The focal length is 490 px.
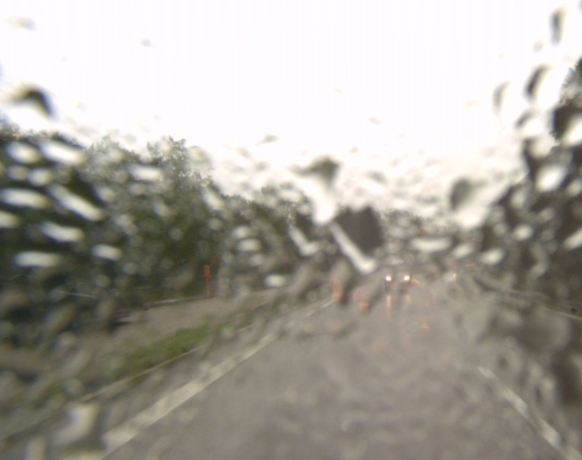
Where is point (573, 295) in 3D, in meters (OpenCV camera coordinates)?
(10.82, 2.47, 16.92)

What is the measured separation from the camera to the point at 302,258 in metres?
67.3

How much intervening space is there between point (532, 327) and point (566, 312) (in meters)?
4.40

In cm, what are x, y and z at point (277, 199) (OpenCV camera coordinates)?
(-159, -470, 8205)

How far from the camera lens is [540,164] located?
3015 centimetres

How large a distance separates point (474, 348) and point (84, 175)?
25.1 metres

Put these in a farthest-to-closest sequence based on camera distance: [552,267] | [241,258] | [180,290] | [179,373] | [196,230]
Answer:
1. [241,258]
2. [196,230]
3. [180,290]
4. [552,267]
5. [179,373]

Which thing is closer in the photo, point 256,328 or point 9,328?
point 9,328

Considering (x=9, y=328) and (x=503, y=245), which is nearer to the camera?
(x=9, y=328)

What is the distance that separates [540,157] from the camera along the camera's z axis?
3319cm

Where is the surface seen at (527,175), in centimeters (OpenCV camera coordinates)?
(1780, -411, 3438)

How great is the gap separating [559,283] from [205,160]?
140 feet

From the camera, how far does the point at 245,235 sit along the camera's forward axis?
59.2 m

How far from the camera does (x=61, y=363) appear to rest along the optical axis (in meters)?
10.1

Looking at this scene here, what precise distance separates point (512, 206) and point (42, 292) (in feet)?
113

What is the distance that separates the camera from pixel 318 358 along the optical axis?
28.5ft

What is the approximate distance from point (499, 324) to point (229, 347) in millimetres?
7101

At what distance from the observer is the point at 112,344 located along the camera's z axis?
1220 cm

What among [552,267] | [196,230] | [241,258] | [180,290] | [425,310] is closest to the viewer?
[425,310]

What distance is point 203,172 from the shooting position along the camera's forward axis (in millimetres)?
54511

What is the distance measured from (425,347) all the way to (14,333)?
8.81 metres

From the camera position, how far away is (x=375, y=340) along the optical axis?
1022cm

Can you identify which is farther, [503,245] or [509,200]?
[509,200]
